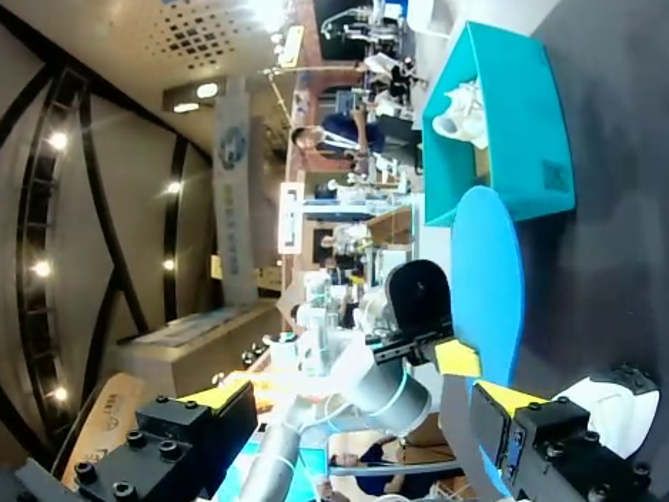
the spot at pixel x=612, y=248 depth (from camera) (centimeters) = 23.8
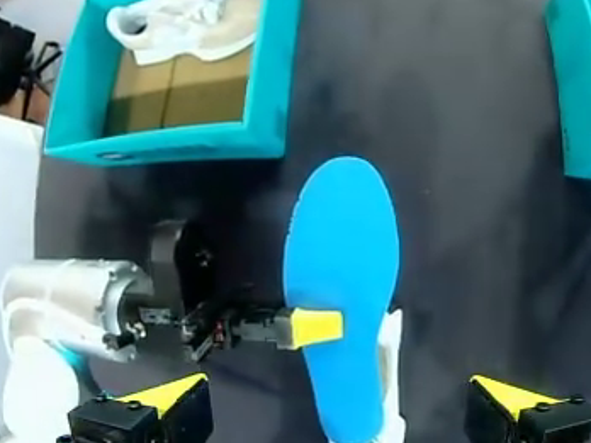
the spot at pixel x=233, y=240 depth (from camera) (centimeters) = 52.1
